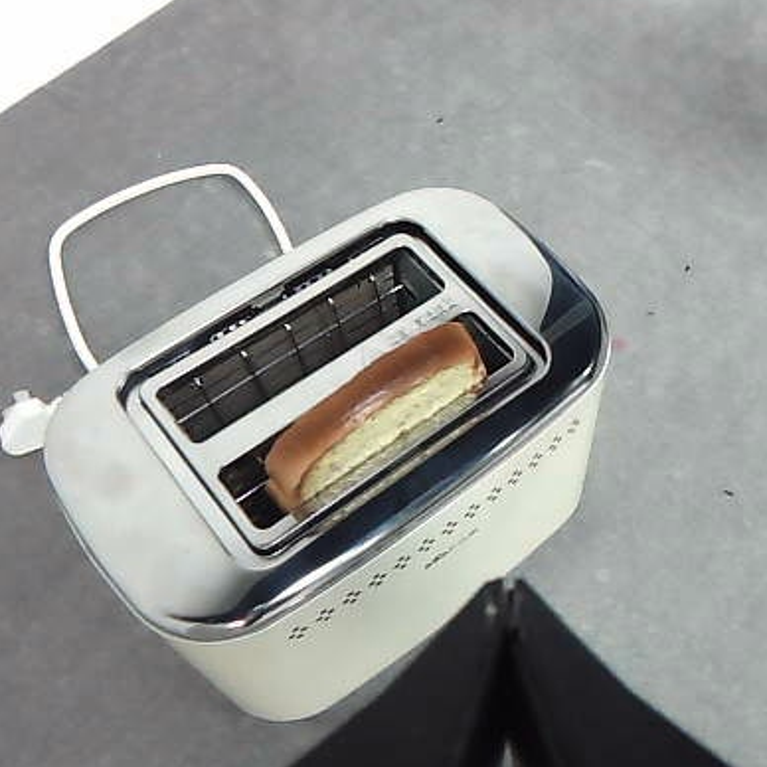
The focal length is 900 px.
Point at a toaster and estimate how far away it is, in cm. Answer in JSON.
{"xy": [285, 609], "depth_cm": 35.9}
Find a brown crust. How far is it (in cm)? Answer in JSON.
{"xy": [439, 348], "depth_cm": 36.8}
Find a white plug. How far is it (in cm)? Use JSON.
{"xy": [26, 418], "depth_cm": 57.4}
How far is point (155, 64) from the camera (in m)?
0.771
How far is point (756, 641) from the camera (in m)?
0.534
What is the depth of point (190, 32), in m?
0.792
